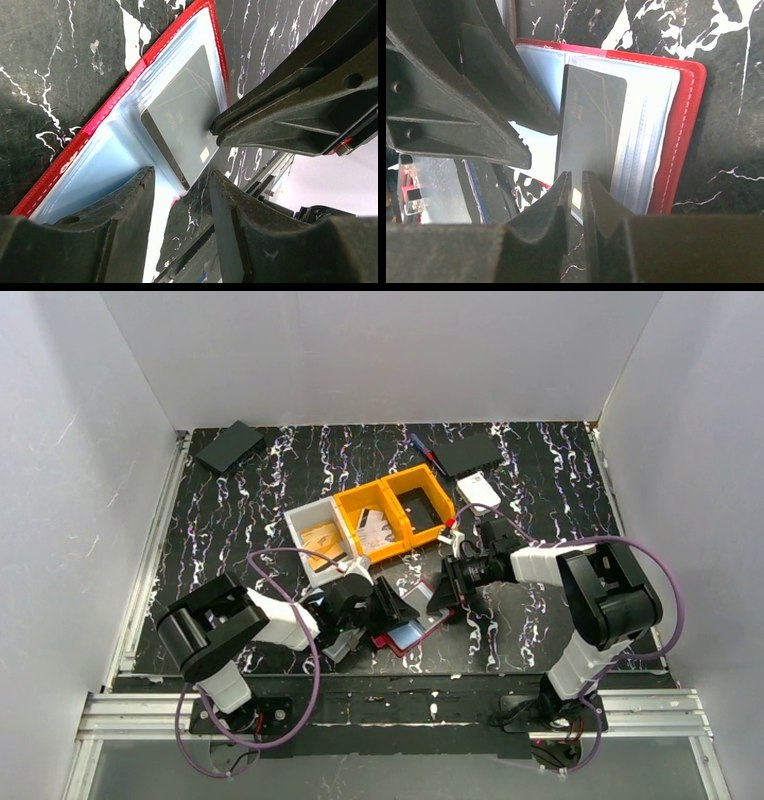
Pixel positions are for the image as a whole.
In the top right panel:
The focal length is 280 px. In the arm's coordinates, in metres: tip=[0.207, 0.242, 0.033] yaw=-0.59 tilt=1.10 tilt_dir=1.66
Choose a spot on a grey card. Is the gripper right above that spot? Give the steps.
Grey card: pixel (590, 121)
Going straight down, the gripper lands at: (607, 170)
Gap right in the image ≈ 0.002 m
Gap up in the image ≈ 0.029 m
Image right, in the arm's axes = (cos(yaw), sin(yaw)) = (cos(-0.59), sin(-0.59)) = (0.831, -0.556)
Image up, in the arm's axes = (-sin(yaw), cos(yaw)) = (0.556, 0.831)
Move = gap right · image right + gap up · image up = 0.002 · (0.831, -0.556) + 0.029 · (0.556, 0.831) = (0.018, 0.023) m
Target = tip + move = (0.207, 0.242) + (0.018, 0.023) = (0.225, 0.265) m
Length of the move = √(0.018² + 0.023²) = 0.029 m
Lined up (within 0.02 m)? 0.029 ≥ 0.02, so no
